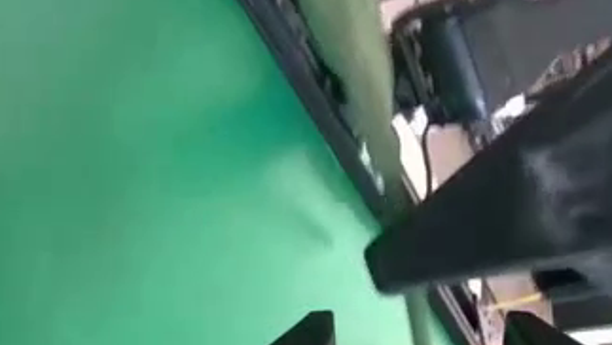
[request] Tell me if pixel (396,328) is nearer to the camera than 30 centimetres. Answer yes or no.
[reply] no
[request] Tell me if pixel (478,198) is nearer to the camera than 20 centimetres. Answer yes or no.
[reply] yes
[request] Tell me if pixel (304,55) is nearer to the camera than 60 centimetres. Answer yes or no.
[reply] yes
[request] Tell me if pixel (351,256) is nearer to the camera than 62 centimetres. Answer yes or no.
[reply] yes
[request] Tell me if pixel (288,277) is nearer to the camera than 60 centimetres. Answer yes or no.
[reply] yes
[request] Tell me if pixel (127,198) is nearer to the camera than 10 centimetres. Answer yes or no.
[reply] no
